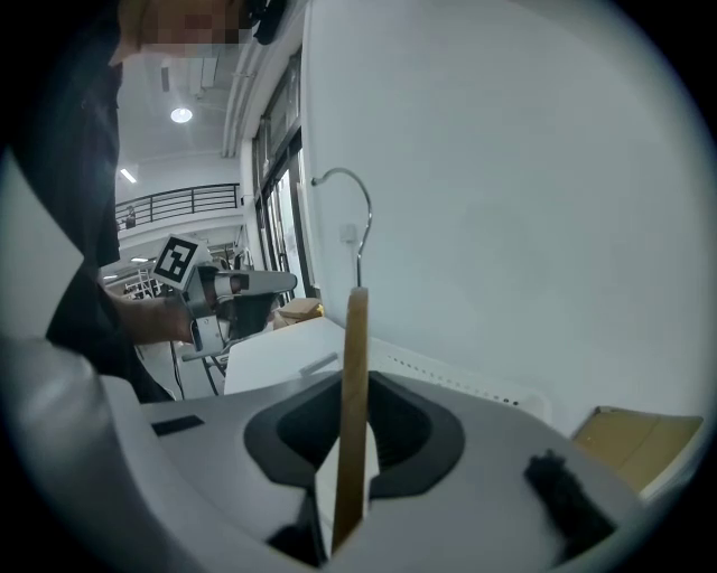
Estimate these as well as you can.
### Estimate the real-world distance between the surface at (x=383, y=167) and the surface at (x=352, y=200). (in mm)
Roughly 225 mm

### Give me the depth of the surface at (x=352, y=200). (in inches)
Roughly 29.4 in

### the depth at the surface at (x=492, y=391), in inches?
Roughly 7.8 in

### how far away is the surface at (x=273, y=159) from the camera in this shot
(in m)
Roughly 2.053 m

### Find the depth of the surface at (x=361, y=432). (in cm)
Roughly 7.5 cm

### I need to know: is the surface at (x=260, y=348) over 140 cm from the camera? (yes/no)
No

